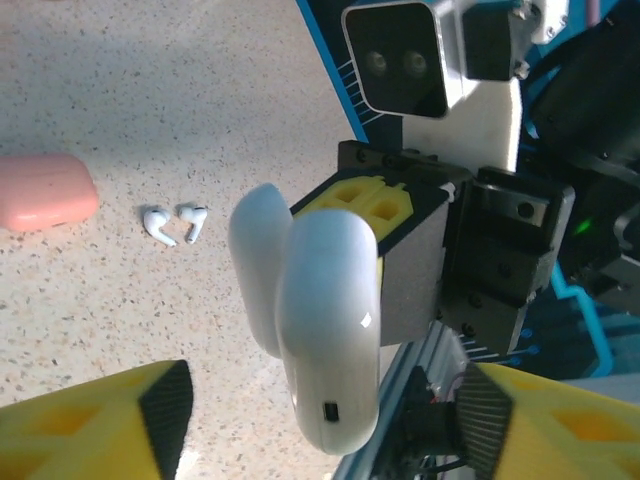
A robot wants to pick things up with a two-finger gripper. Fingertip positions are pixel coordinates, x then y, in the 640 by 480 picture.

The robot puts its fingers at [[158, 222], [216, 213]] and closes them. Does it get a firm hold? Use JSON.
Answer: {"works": false, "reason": "blocked"}

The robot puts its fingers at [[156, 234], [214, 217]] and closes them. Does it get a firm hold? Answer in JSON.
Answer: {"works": false, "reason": "slips"}

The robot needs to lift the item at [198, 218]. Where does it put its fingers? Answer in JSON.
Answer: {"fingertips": [[185, 253], [194, 197]]}

